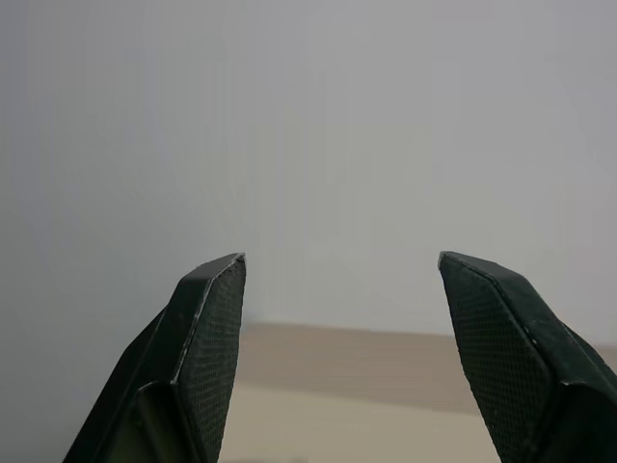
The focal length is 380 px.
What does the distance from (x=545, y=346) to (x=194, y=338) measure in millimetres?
58

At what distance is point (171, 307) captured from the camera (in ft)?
0.227

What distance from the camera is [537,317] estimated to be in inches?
2.62

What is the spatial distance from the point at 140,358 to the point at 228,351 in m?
0.025

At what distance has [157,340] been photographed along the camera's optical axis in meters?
0.063

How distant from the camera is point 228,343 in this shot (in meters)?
0.083

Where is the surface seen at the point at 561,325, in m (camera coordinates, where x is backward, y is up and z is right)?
(-0.065, -0.016, 0.043)

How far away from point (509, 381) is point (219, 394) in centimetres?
5.5

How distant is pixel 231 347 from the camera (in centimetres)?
8.8

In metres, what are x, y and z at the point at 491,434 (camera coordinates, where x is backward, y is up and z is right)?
(-0.077, -0.041, 0.037)

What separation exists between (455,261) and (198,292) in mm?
62

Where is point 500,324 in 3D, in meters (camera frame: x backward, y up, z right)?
(-0.071, -0.017, 0.035)

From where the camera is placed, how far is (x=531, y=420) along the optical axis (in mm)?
63

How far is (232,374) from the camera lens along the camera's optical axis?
9.0 centimetres

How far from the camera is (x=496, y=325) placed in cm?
7.2

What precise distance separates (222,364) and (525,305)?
0.196ft

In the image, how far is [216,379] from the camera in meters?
0.073
